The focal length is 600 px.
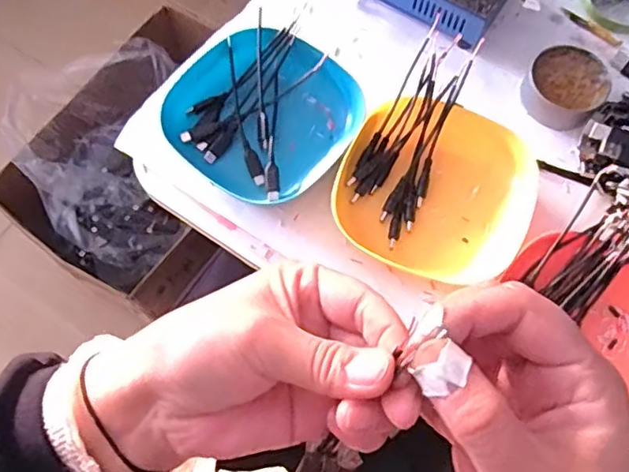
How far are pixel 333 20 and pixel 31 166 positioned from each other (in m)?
0.403

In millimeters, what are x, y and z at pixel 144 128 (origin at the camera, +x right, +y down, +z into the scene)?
(-137, -87, 487)

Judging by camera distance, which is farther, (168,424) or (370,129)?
(370,129)

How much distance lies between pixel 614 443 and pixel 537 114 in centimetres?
34.9

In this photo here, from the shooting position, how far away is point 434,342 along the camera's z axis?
0.207 m

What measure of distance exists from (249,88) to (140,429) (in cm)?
31.1

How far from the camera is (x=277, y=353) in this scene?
22.9 cm

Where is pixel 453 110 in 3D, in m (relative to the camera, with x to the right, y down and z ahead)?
(0.108, -0.097, 0.470)

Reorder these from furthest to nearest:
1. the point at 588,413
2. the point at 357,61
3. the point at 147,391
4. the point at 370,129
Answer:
the point at 357,61, the point at 370,129, the point at 147,391, the point at 588,413

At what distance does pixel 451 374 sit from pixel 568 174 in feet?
1.087

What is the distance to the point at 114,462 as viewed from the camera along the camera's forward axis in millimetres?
264

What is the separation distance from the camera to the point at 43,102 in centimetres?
78.4

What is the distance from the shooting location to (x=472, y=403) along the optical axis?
199mm

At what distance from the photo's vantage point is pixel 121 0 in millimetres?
1403

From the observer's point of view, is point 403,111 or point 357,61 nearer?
point 403,111

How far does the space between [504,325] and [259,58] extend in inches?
13.60

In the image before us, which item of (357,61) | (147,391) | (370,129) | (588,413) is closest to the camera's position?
(588,413)

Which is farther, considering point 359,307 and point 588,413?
point 359,307

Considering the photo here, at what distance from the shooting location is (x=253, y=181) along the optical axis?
469mm

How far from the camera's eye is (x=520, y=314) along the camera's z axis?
8.51 inches

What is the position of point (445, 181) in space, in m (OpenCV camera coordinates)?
(0.101, -0.042, 0.467)

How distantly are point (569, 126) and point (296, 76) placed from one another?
0.747 ft

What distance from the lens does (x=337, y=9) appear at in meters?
0.538
